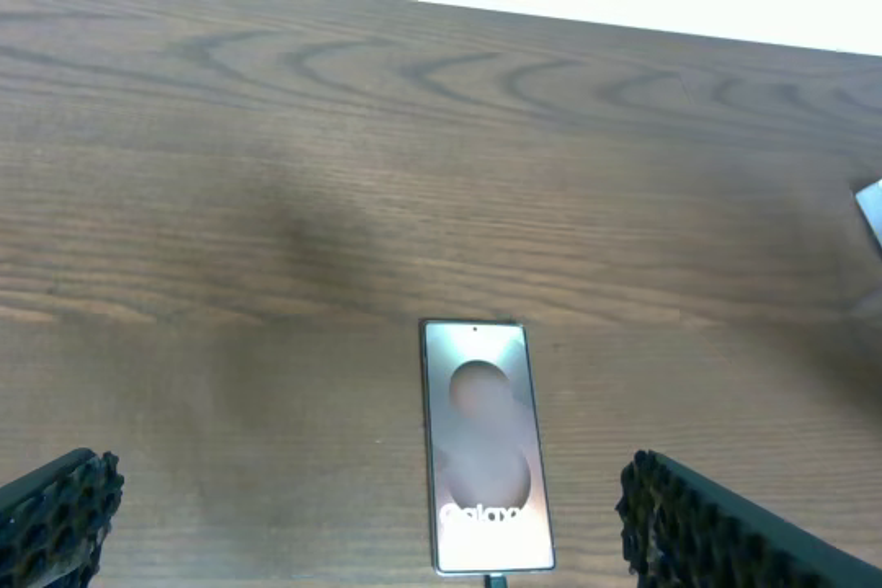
In image space from the wrist cam, does the gripper go up or down toward the phone near x=490, y=515? down
Forward gap along the gripper's pointing direction between gripper tips and the phone near x=490, y=515 (cm)? Just the number. 16.8
The phone near x=490, y=515, left or right of the fingertips, and how much (cm)? Just the number. Positive means left. -7.7
